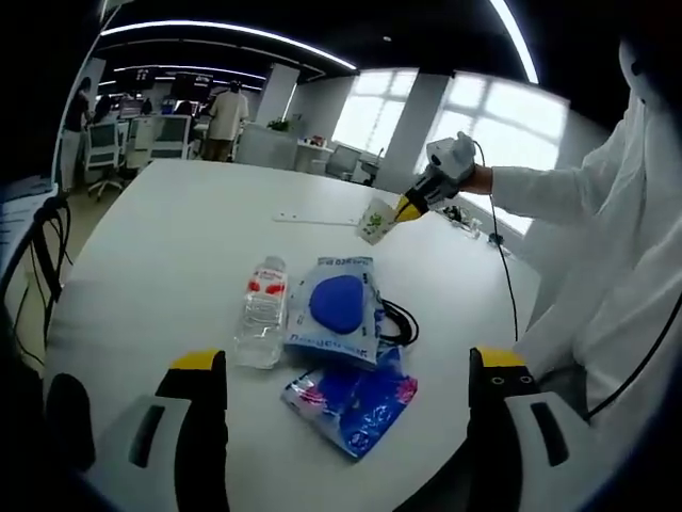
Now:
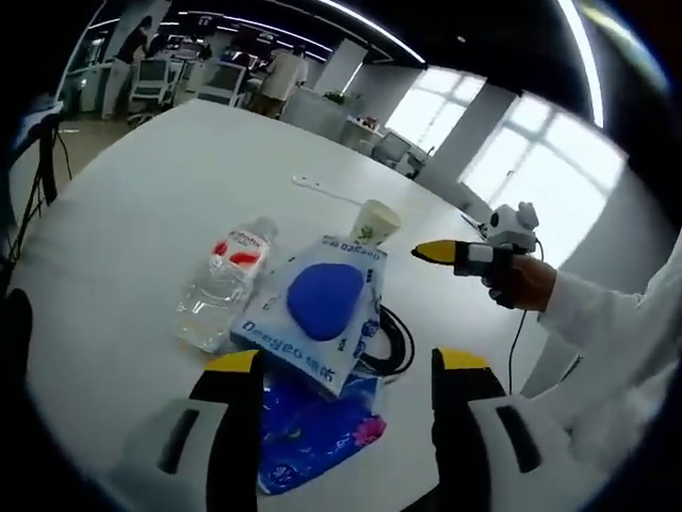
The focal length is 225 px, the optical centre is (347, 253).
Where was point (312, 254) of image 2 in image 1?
[316, 274]
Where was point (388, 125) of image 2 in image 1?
[334, 138]
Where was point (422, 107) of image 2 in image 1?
[363, 112]
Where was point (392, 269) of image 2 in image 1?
[379, 269]
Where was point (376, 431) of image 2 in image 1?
[412, 388]
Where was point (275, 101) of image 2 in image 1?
[223, 142]
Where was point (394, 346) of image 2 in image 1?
[401, 325]
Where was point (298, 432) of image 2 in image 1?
[358, 402]
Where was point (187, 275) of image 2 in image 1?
[225, 317]
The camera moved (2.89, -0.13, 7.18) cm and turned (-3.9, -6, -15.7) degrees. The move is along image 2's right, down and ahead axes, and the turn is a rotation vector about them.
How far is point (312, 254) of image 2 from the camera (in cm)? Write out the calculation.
In image 1: (316, 274)
Lens distortion: small
Corrected for the turn = (316, 274) rotated by (3.9, 6, 15.7) degrees = (337, 253)
Shift in x = 337 - 312 = 25 px
Pixels from centre = 337 - 347 = -10 px
Depth = (focal length * move right - pixels from centre * move ahead) / shift = (225 * 2.89 - (-10) * 7.18) / 25 = (650.25 - (-71.8)) / 25 = 722.05 / 25 = 28.9 cm
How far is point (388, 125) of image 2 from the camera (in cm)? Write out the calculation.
In image 1: (334, 138)
Lens distortion: too large to triangulate
Depth by eye ≈ 410.0 cm
